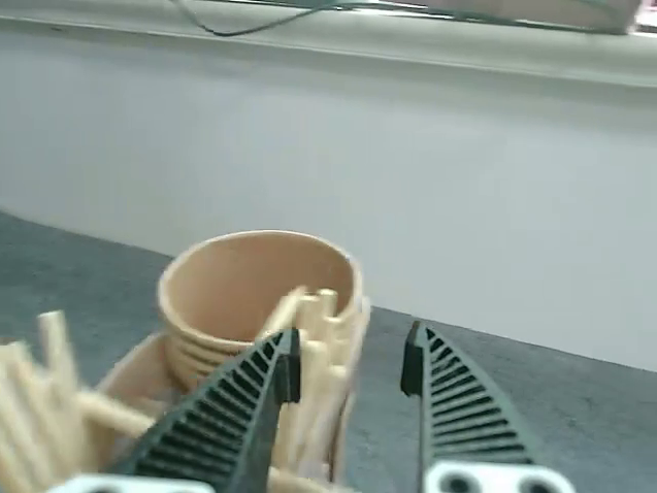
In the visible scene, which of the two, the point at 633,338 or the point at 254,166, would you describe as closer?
the point at 633,338

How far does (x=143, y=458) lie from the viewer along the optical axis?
0.080 m

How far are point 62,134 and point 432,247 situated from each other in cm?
47.8

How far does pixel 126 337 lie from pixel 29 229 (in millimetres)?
314

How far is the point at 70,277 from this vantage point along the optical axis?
52.5cm

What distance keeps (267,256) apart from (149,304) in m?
0.327

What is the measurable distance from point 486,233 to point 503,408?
1.173 feet

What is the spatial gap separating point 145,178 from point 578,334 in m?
0.499

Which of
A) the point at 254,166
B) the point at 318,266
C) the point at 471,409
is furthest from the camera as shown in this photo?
the point at 254,166

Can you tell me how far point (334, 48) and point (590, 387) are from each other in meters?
0.364

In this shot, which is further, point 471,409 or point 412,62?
point 412,62

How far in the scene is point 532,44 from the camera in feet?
1.092

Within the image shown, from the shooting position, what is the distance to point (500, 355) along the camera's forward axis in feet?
1.395

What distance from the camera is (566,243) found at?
0.402 meters

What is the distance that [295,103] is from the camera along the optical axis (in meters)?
0.452

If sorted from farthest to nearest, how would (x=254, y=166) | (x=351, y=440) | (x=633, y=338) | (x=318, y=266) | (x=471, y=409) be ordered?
(x=254, y=166) → (x=633, y=338) → (x=351, y=440) → (x=318, y=266) → (x=471, y=409)

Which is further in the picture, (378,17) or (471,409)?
(378,17)

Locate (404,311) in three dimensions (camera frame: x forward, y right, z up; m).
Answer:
(0.489, 0.081, -0.069)

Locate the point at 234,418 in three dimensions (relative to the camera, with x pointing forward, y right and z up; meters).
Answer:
(0.090, -0.018, -0.033)

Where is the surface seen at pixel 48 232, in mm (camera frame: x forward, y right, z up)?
(626, -369, 18)

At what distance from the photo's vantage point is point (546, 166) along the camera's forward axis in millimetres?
385

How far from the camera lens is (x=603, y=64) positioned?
1.060 feet

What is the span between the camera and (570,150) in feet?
1.221
